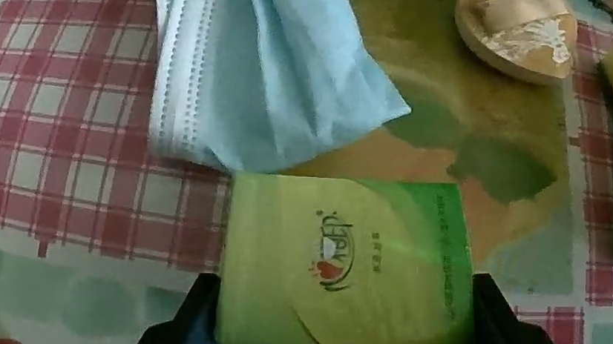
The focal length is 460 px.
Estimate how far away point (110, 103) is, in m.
0.14
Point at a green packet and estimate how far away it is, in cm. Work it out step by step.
Pixel: (328, 263)
Edges: (223, 259), (471, 272)
Span in the image = sqrt((471 - 223)^2 + (272 - 259)^2) = 248 px
Actual span ≈ 6.1 cm
Distance from the camera = focal length * actual span / span in the image = 460 * 6.1 / 248 = 11.3 cm
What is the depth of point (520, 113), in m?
0.16
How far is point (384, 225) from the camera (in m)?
0.11
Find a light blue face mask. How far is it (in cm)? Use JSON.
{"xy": [266, 72], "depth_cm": 12.7}
